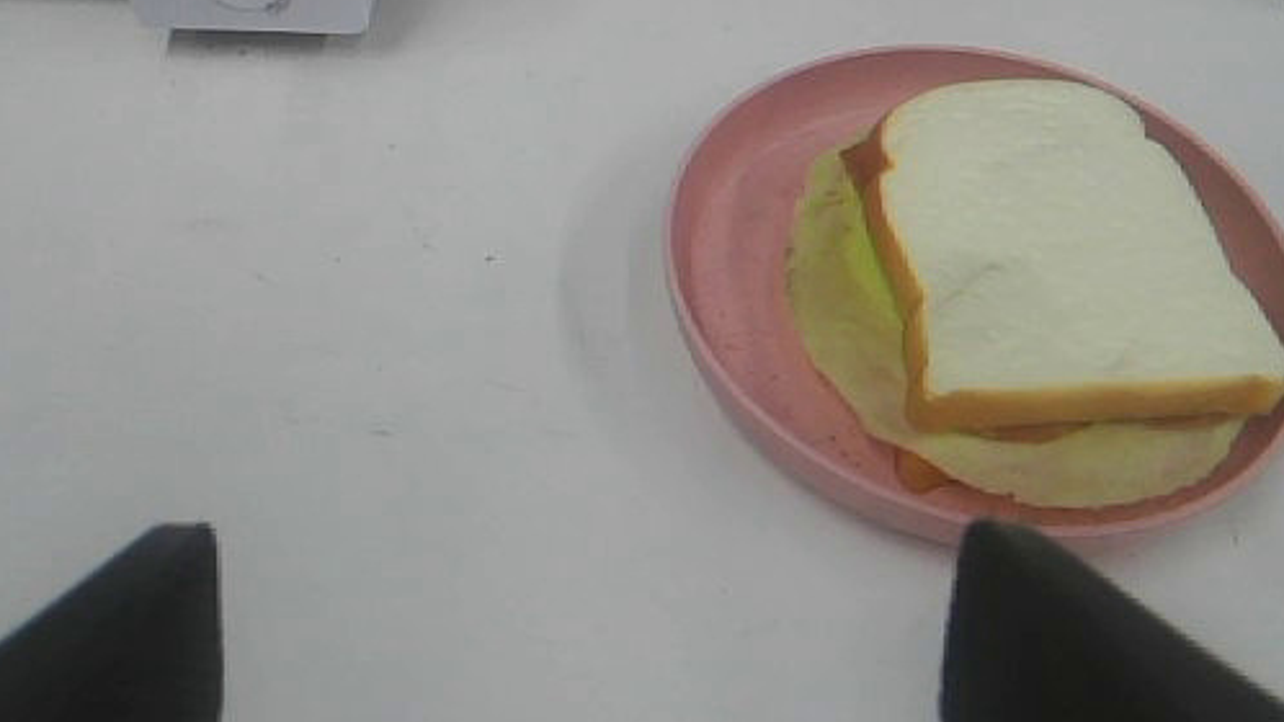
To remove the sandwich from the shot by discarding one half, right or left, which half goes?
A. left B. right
B

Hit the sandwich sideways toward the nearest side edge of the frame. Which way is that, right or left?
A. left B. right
B

